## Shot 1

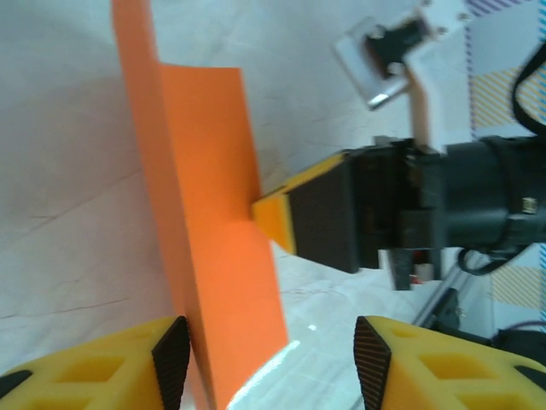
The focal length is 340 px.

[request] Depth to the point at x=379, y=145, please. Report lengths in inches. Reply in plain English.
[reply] Along the camera's viewing axis, the point at x=379, y=145 is 6.9 in out.
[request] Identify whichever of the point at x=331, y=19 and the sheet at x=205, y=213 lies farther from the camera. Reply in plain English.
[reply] Of the point at x=331, y=19 and the sheet at x=205, y=213, the more distant from the viewpoint is the point at x=331, y=19.
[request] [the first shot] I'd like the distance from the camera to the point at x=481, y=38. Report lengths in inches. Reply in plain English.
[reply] The range from the camera to the point at x=481, y=38 is 21.1 in.
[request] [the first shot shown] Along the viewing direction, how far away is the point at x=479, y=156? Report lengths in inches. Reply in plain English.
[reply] The distance from the camera to the point at x=479, y=156 is 6.4 in.
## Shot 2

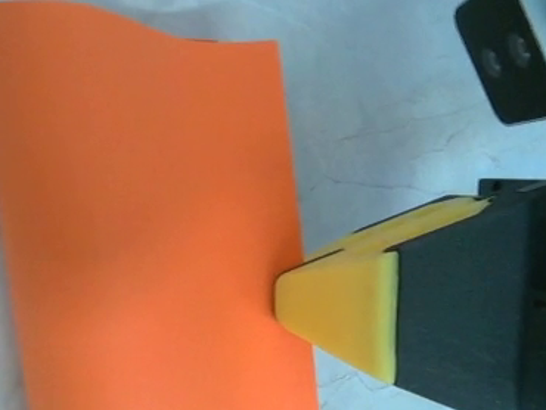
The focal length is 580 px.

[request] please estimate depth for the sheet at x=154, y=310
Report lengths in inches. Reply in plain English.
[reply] The camera sees the sheet at x=154, y=310 at a depth of 5.8 in.
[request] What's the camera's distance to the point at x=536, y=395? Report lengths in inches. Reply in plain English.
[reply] By my estimate, the point at x=536, y=395 is 6.1 in from the camera.
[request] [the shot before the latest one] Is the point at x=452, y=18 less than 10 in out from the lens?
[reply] Yes
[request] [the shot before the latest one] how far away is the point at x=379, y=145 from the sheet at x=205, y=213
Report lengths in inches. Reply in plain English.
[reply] In the real scene, the sheet at x=205, y=213 and the point at x=379, y=145 are separated by 3.9 in, point to point.
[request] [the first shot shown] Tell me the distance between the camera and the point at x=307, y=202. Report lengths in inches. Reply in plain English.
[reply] The camera is separated from the point at x=307, y=202 by 6.9 in.
